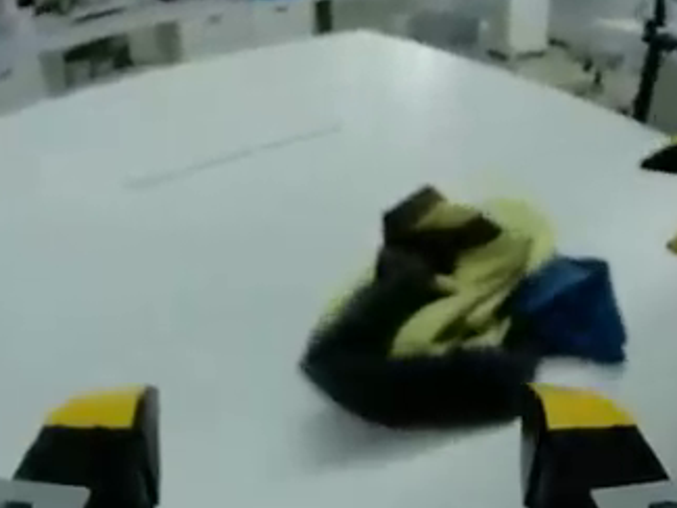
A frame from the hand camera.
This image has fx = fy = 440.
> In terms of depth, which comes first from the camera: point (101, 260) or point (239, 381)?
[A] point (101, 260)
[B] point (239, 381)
[B] point (239, 381)
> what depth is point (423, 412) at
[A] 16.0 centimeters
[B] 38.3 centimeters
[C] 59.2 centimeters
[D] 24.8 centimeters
[D] 24.8 centimeters
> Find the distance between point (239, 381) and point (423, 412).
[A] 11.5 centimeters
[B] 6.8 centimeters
[A] 11.5 centimeters
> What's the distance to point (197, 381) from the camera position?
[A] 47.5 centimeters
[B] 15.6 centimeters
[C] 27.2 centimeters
[C] 27.2 centimeters
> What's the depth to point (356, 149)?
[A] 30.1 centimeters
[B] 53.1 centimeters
[B] 53.1 centimeters
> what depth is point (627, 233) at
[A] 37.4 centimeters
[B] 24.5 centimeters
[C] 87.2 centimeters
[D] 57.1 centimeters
[A] 37.4 centimeters
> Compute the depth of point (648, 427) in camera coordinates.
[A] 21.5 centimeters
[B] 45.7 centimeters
[A] 21.5 centimeters
